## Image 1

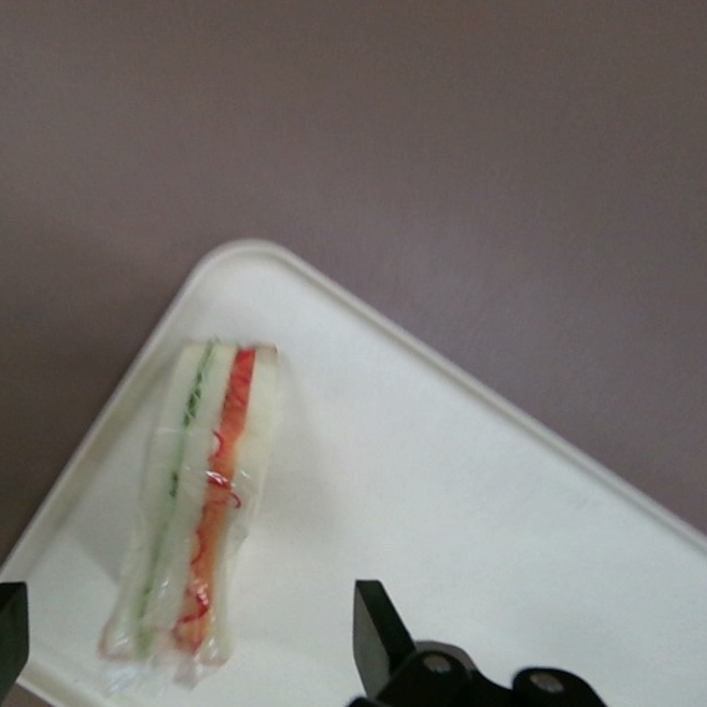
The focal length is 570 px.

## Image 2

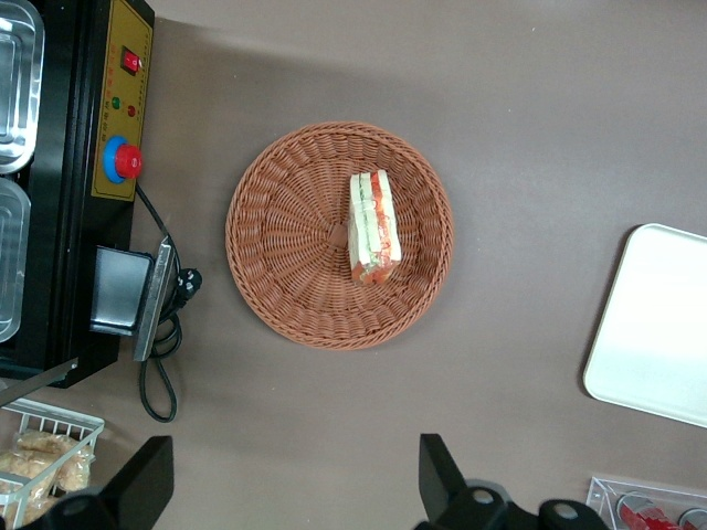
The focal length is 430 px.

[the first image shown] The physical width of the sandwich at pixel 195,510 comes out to 5 cm.
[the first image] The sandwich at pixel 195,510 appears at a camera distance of 23 cm.
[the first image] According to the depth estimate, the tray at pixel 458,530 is 29 cm from the camera.
